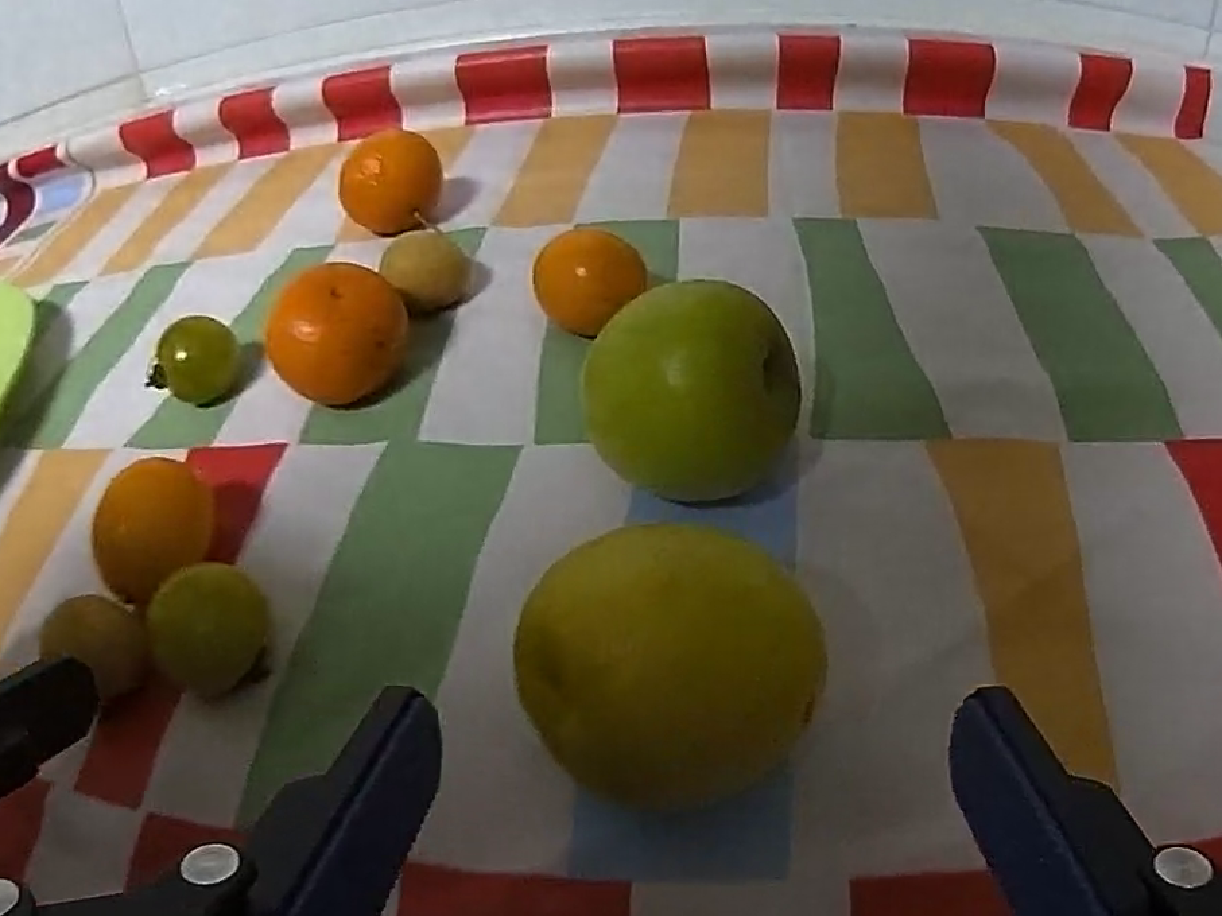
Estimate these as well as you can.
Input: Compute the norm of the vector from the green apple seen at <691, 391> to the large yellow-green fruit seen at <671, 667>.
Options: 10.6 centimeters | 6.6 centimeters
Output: 6.6 centimeters
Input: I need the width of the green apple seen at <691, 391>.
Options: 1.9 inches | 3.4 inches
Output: 1.9 inches
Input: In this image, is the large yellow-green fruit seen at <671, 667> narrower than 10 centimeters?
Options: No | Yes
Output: Yes
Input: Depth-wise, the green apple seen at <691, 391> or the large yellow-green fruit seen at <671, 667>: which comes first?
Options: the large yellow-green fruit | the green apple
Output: the large yellow-green fruit
